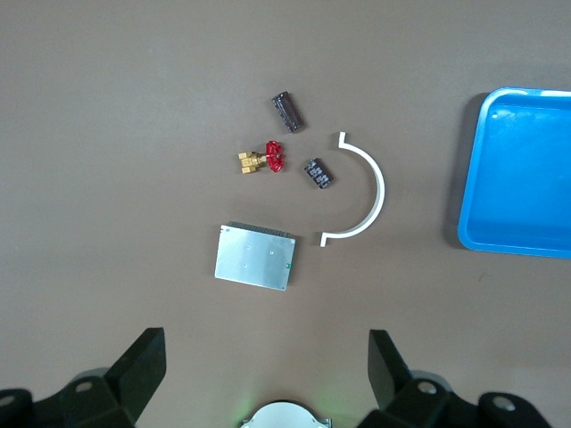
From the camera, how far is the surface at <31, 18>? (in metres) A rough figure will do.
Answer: 0.57 m
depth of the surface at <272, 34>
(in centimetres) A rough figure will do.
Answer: 56 cm
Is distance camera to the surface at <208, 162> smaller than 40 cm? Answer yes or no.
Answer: no
